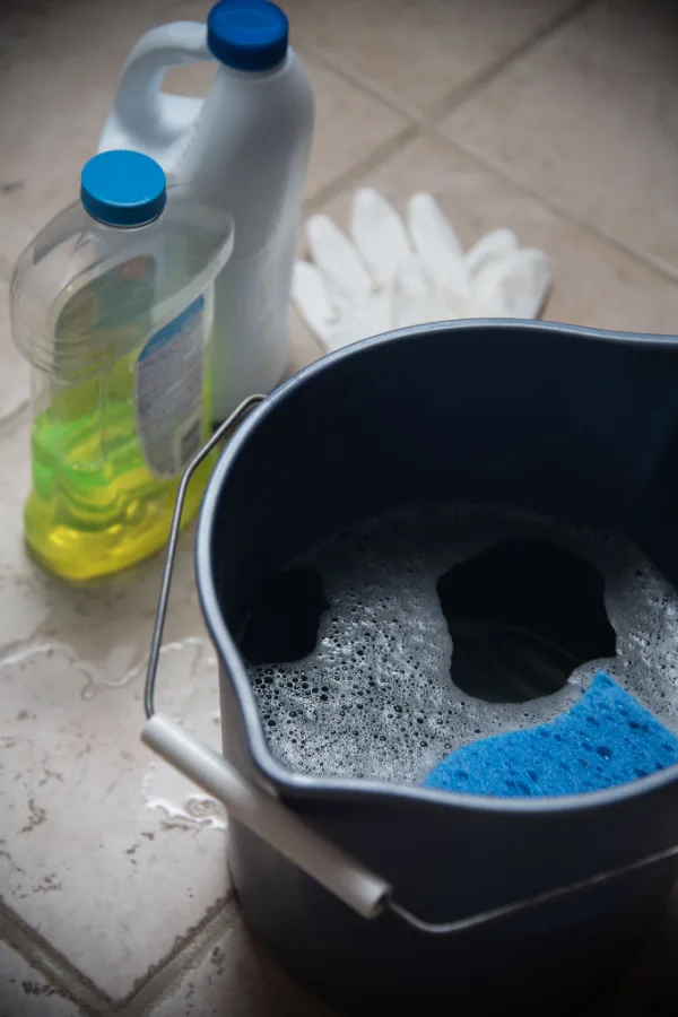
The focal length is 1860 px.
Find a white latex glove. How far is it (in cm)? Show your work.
Position in the image: (409, 271)
Opposite edges: (294, 274), (547, 271)
Apparent span = √((547 - 294)² + (274 - 271)²) = 253 px
Real span ≈ 16.3 cm
Depth = focal length × real span / apparent span = 1860 × 16.3 / 253 = 119.8 cm
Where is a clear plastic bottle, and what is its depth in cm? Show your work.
Position in the image: (115, 362)
Opposite edges: (95, 575), (139, 155)
Apparent span = √((139 - 95)² + (575 - 155)²) = 422 px
Real span ≈ 22.8 cm
Depth = focal length × real span / apparent span = 1860 × 22.8 / 422 = 100.5 cm
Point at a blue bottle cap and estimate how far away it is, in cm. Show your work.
Position in the image: (123, 188)
Opposite edges: (80, 180), (166, 197)
Apparent span = √((166 - 80)² + (197 - 180)²) = 88 px
Real span ≈ 4.4 cm
Depth = focal length × real span / apparent span = 1860 × 4.4 / 88 = 93.0 cm
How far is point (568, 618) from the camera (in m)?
1.004
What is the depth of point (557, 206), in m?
1.261
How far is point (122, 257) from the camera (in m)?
0.977
